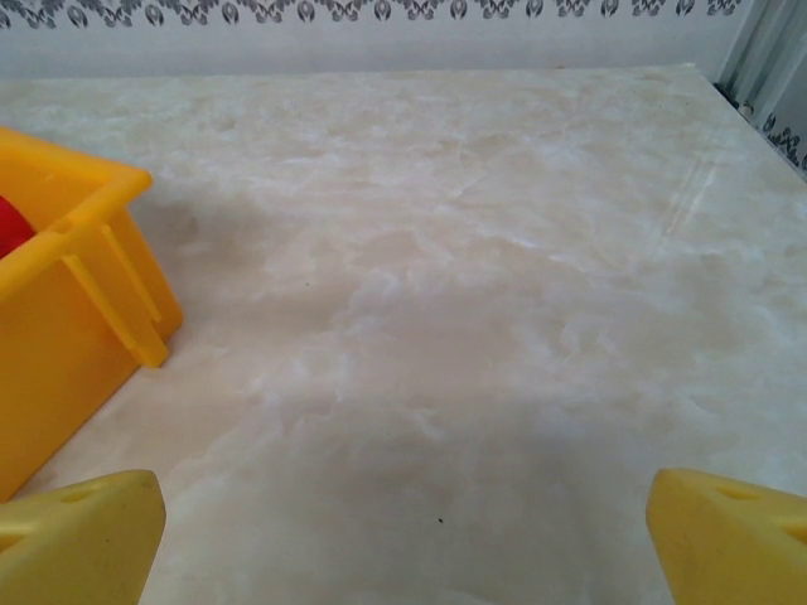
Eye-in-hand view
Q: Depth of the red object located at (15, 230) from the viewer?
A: Approx. 219 mm
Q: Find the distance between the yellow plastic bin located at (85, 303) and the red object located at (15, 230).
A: Approx. 84 mm
